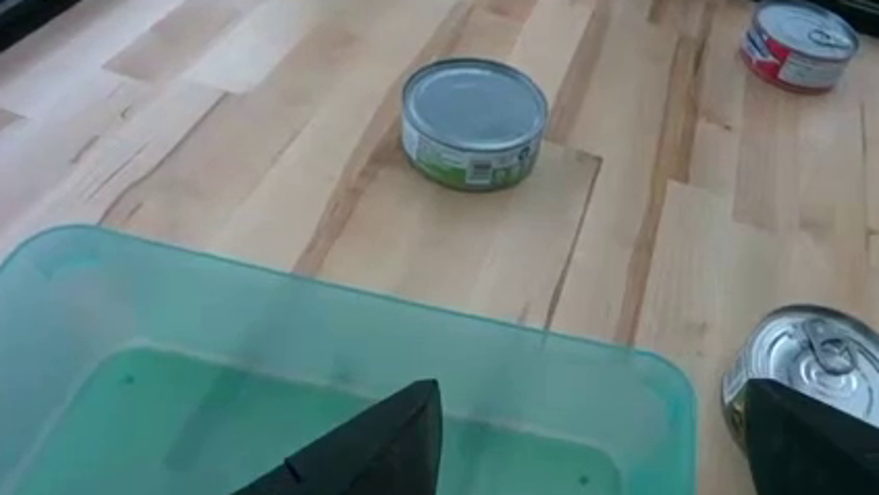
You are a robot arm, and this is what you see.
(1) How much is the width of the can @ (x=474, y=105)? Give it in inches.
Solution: Approximately 3.2 in.
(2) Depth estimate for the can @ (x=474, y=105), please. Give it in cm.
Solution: The camera is 39.0 cm from the can @ (x=474, y=105).
